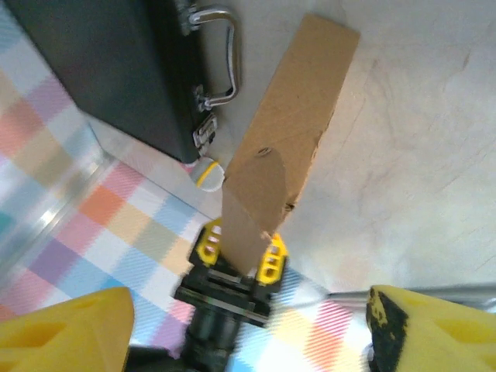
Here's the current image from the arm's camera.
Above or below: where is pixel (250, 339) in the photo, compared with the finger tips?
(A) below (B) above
A
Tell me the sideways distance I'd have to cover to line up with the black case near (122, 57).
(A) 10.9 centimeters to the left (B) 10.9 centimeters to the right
A
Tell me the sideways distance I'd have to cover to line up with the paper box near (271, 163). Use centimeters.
1.3 centimeters to the right
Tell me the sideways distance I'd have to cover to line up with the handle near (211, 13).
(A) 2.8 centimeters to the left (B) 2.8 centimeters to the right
A
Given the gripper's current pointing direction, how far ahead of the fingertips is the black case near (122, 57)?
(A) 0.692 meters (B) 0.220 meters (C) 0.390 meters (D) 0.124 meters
B
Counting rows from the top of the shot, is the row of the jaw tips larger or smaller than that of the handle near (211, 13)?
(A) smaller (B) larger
B
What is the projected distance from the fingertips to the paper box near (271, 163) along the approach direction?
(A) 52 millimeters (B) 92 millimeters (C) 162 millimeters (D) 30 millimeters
B
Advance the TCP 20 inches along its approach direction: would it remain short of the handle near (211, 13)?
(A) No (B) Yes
A
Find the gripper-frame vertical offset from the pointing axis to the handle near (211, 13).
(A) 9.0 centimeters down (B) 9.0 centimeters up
B
